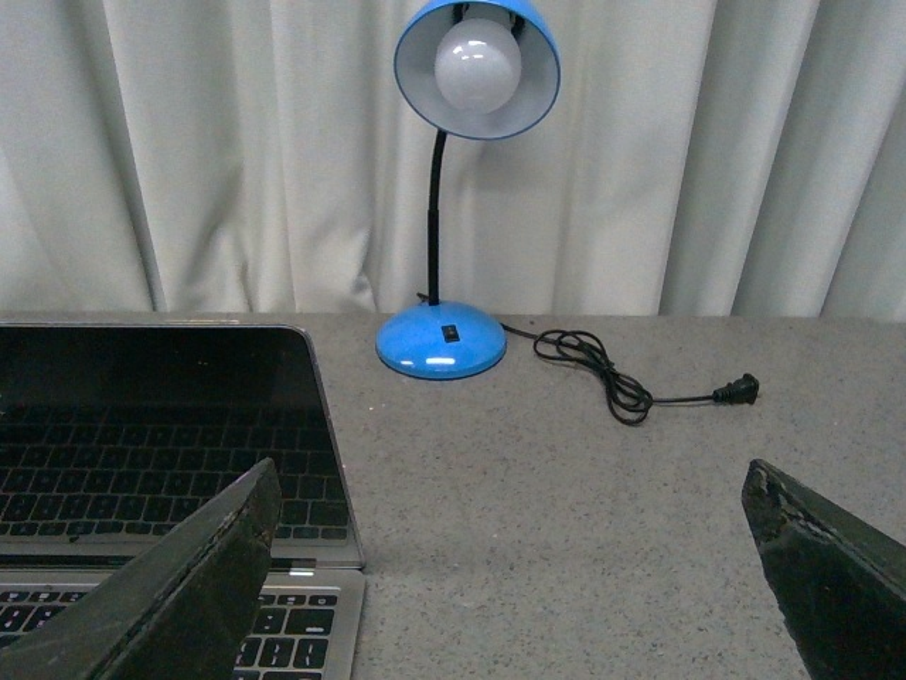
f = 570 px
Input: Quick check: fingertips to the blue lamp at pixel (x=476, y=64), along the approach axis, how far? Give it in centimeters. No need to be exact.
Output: 34 centimeters
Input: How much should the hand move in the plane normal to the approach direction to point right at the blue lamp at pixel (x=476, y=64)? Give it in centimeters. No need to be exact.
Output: right 1 centimeter / up 5 centimeters
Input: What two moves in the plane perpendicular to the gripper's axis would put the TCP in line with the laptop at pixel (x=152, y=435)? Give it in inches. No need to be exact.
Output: left 6 inches / down 4 inches
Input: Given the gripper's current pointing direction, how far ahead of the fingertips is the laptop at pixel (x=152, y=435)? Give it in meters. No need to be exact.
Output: 0.13 meters
